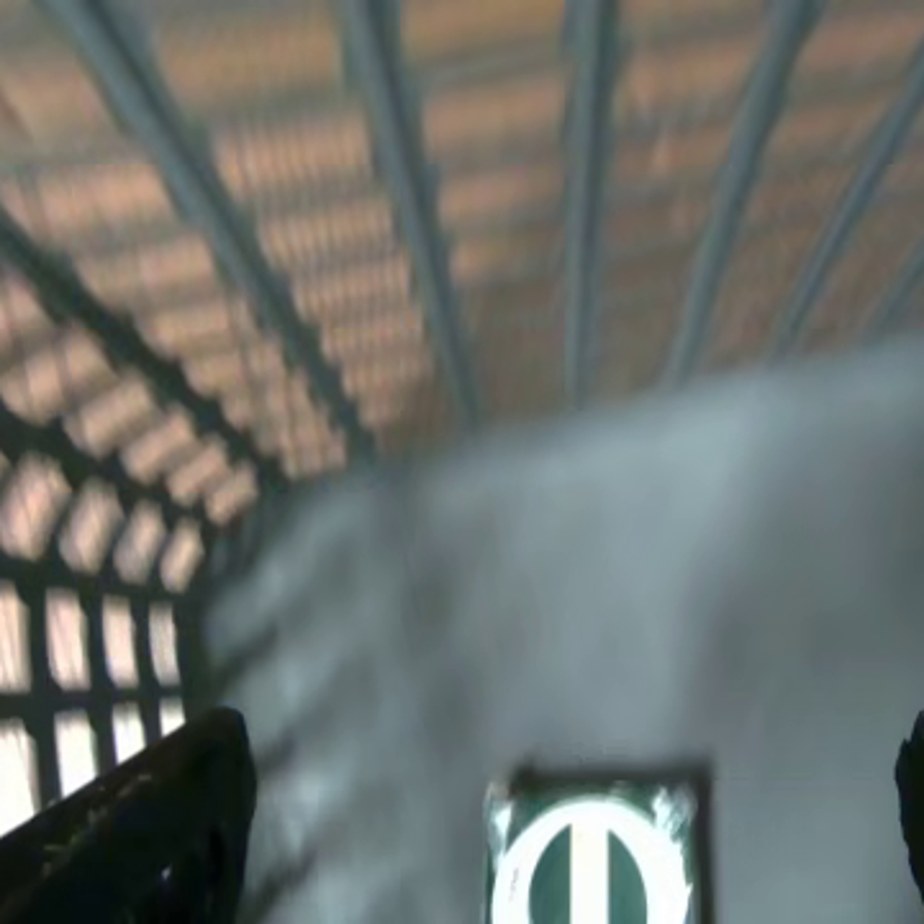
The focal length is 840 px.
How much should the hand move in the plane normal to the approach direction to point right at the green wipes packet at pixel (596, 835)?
Right 0.8 centimetres and down 13.8 centimetres.

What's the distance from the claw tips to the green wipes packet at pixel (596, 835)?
17.3 centimetres.

